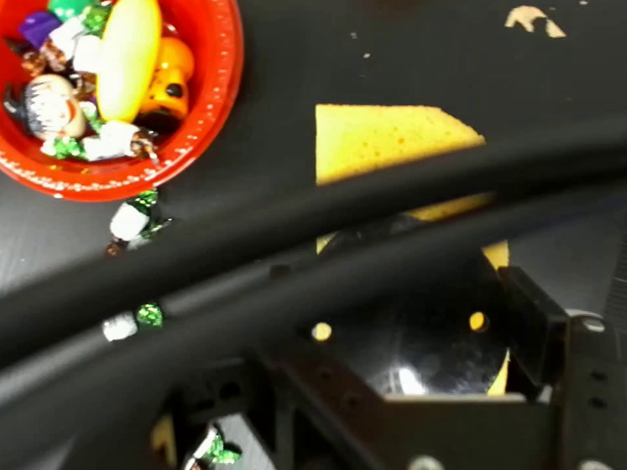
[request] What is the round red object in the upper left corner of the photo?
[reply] It is a bowl containing wrapped candies and small toys.
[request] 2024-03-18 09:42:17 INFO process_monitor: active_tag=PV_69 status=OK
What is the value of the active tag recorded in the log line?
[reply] The active tag recorded in the log line is PV_69.
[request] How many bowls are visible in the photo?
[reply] There is one bowl visible in the photo.
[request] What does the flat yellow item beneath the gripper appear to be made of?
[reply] Porous sponge material.
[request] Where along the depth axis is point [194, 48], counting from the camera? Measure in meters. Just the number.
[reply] 0.295
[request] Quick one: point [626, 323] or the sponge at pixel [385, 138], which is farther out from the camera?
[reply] point [626, 323]
